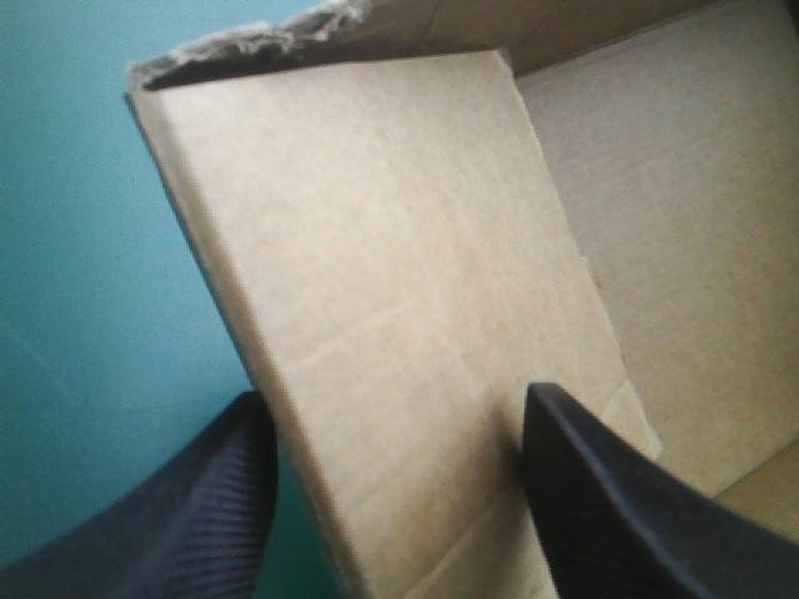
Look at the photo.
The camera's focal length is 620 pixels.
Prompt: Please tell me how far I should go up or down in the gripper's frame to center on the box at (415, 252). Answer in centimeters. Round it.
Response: The gripper should go 3 cm up.

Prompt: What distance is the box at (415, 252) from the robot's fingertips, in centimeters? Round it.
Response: Something like 3 cm.

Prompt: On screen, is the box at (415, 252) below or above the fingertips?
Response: The box at (415, 252) appears above the fingertips in the photo.

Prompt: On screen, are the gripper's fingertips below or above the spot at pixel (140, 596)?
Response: In the shot, the gripper's fingertips are above the spot at pixel (140, 596).

